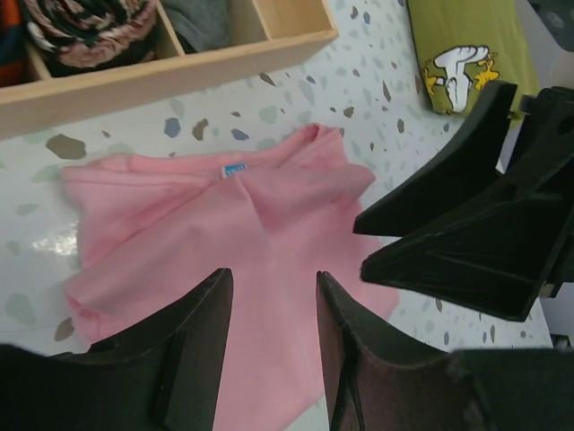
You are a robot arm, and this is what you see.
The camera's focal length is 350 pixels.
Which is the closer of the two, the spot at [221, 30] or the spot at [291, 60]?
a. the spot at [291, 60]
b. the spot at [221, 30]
b
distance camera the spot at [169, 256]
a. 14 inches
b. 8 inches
b
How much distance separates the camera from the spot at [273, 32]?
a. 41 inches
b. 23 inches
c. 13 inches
c
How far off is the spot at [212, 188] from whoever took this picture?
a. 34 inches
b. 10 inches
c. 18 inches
b
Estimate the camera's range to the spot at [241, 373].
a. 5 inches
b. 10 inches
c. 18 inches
b
